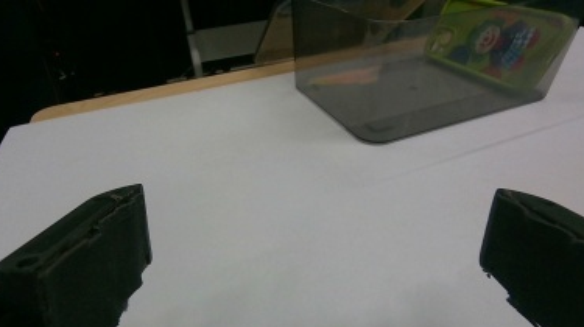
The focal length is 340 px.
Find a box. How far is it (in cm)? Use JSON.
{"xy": [413, 66], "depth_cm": 25.5}
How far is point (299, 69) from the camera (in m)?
0.368
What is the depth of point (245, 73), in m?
0.454
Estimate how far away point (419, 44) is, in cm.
24.5
